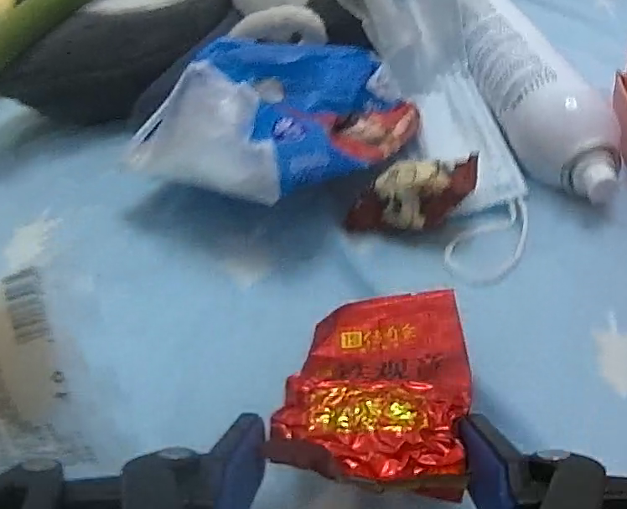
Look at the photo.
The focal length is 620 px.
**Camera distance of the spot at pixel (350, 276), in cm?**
26 cm, roughly.

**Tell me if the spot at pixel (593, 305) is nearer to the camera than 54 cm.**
yes

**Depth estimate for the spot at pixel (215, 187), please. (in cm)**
26 cm or so.

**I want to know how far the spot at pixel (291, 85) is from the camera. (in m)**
About 0.30 m from the camera.

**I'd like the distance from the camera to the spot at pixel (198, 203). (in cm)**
I'd estimate 31 cm.

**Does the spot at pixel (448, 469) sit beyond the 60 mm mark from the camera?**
yes

